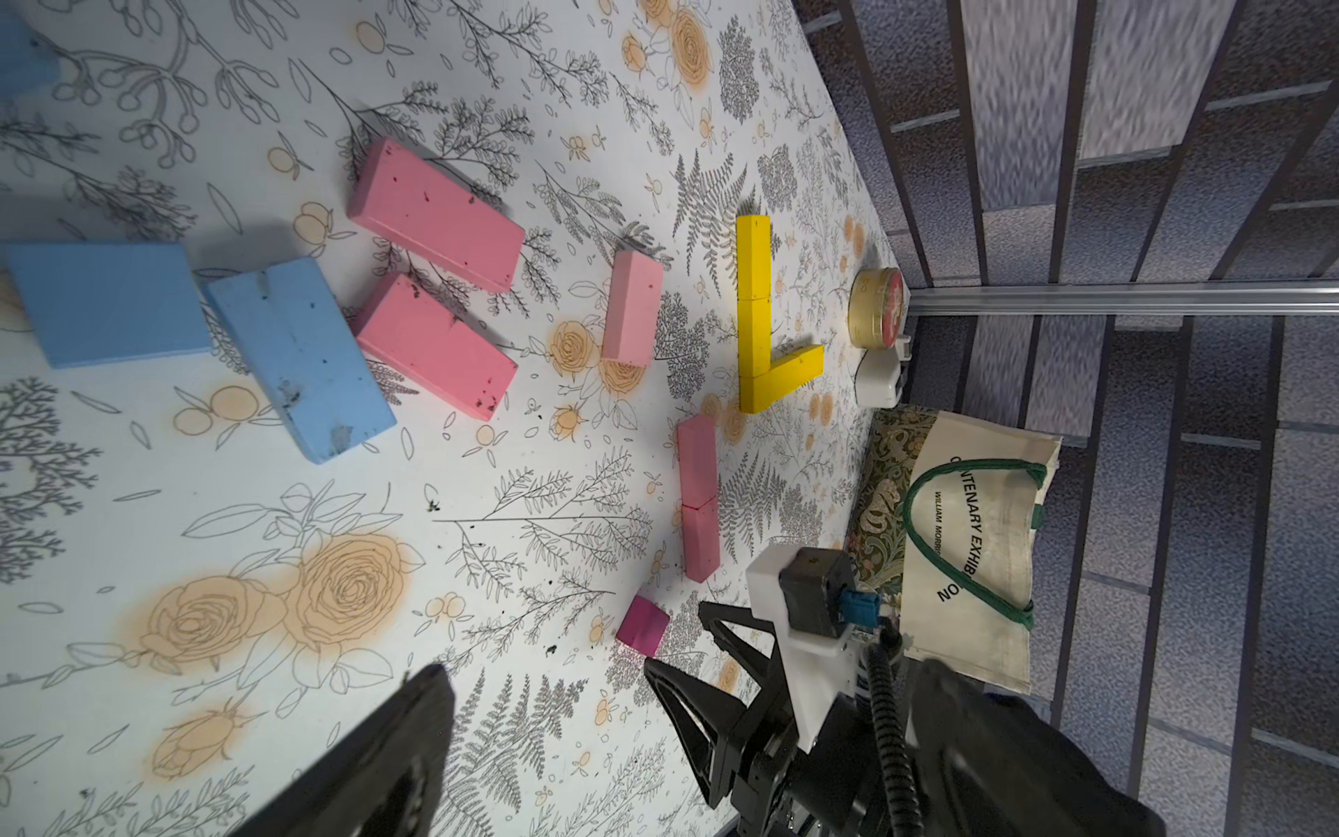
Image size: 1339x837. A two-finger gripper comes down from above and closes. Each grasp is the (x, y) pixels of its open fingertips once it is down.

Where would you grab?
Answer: [[322, 166], [524, 269]]

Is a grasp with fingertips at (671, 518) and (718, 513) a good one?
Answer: Yes

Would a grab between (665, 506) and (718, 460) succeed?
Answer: Yes

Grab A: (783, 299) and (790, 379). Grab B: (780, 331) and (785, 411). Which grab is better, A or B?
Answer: B

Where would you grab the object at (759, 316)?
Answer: [[773, 335], [779, 416]]

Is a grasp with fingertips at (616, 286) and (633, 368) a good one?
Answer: No

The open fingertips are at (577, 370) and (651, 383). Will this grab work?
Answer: No

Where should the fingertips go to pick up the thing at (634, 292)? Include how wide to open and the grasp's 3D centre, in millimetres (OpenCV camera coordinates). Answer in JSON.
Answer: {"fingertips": [[587, 303], [659, 330]], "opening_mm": 63, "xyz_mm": [-30, -55, 282]}

